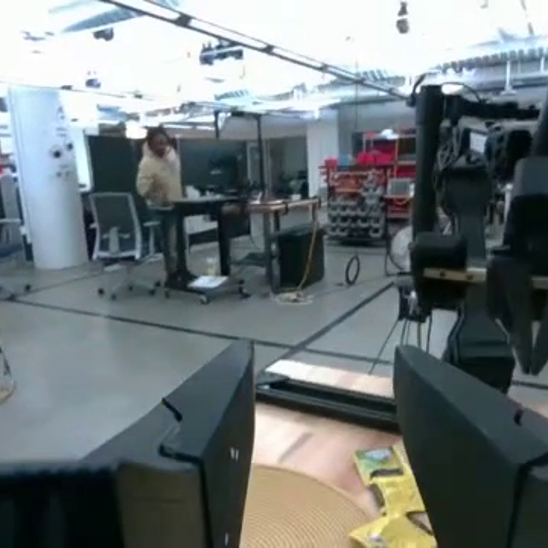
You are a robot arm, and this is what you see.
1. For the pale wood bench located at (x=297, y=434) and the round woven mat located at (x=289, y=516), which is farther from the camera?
The pale wood bench
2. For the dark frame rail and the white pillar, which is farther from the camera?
The white pillar
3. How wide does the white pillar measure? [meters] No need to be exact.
~0.6 m
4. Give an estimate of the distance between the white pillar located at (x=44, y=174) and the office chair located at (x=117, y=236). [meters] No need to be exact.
~1.6 m
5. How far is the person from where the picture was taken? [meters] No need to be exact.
~4.6 m
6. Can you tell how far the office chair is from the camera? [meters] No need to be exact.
~5.1 m
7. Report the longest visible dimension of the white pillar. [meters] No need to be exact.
~2.1 m
